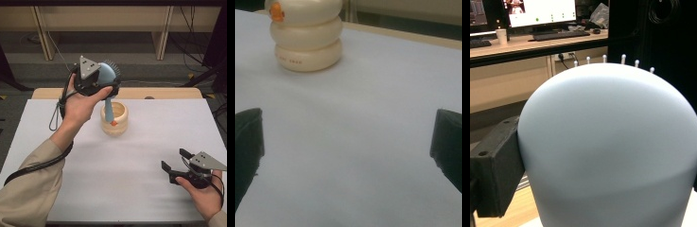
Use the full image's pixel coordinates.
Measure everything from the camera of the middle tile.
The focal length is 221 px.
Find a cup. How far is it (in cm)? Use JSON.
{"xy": [305, 29], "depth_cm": 27.7}
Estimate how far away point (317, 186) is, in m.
0.175
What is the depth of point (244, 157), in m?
0.076
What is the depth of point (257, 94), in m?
0.278
